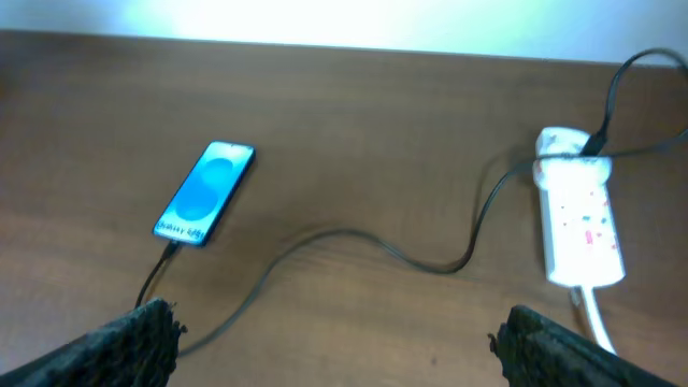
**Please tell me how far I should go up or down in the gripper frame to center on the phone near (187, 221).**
14.1 centimetres down

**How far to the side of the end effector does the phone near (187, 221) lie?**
19.2 centimetres left

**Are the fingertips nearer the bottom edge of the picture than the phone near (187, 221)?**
yes

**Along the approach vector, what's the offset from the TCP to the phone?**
around 30.3 centimetres

